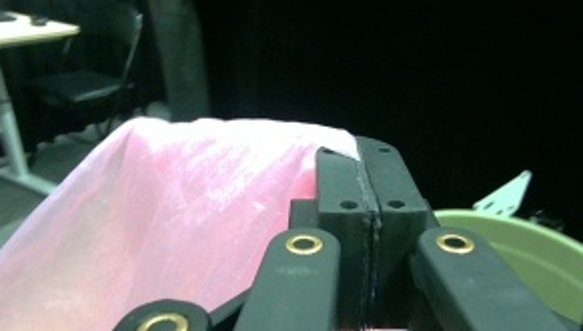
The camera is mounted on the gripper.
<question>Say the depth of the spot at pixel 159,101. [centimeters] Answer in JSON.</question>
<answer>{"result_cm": 284.5}</answer>
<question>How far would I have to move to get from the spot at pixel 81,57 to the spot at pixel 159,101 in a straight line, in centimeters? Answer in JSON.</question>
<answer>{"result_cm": 53.3}</answer>
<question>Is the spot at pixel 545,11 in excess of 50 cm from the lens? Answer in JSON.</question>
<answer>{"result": true}</answer>
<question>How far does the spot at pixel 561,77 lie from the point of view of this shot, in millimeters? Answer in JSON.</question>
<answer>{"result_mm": 1162}</answer>
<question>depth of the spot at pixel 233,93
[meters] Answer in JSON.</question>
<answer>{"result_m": 1.722}</answer>
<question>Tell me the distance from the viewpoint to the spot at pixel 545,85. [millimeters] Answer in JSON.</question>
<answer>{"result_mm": 1188}</answer>
